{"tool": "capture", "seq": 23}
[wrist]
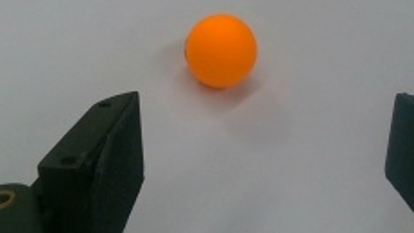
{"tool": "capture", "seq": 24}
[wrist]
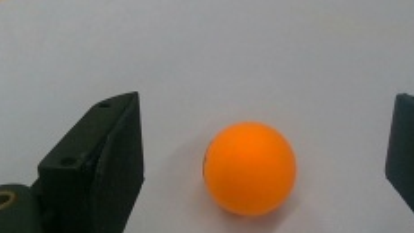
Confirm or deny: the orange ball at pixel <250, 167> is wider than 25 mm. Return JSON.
{"answer": true}
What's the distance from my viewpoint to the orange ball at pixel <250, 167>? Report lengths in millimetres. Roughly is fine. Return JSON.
{"answer_mm": 155}
